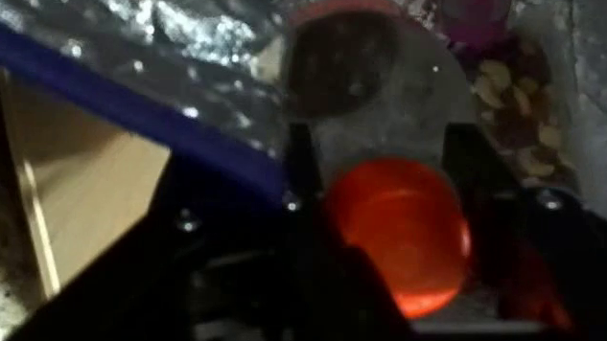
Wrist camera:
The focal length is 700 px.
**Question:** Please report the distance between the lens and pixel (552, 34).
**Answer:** Looks like 421 mm.

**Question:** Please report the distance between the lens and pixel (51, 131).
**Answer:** Looks like 240 mm.

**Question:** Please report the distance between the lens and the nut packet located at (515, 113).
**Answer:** Looks like 399 mm.

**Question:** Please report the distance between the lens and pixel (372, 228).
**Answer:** Looks like 138 mm.

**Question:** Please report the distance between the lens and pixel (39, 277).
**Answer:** Looks like 250 mm.

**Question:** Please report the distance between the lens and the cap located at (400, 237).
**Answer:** Looks like 140 mm.

